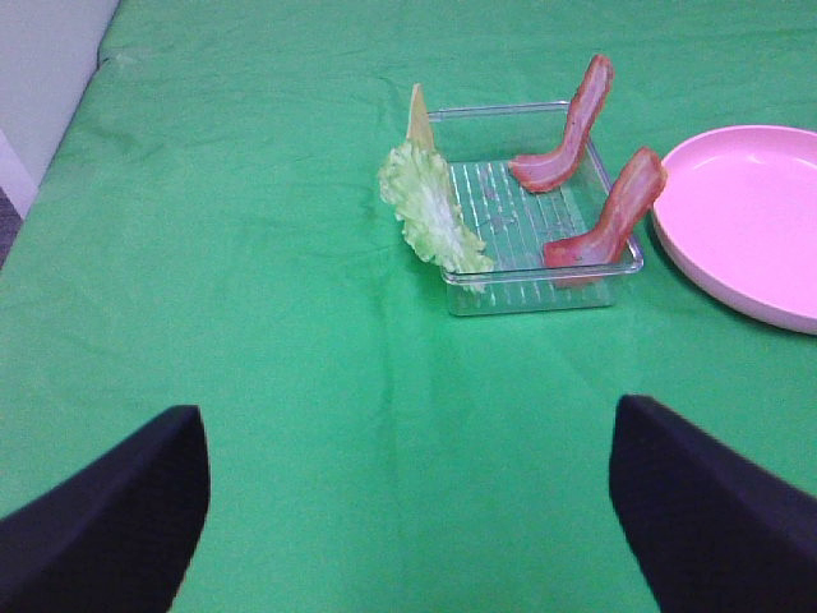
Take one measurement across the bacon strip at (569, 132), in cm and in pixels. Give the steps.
Real size ≈ 10.7 cm
Edges: (526, 187), (612, 79)
Size in pixels = √((612 - 526)² + (187 - 79)²) = 138 px
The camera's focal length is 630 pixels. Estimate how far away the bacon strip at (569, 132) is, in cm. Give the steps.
Depth = focal length × real size / size in pixels = 630 × 10.7 / 138 = 48.8 cm
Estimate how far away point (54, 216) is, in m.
0.526
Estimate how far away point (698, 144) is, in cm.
52.7
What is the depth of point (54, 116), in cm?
59.0
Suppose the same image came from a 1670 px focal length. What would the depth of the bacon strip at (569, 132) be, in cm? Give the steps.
Depth = focal length × real size / size in pixels = 1670 × 10.7 / 138 = 129.5 cm
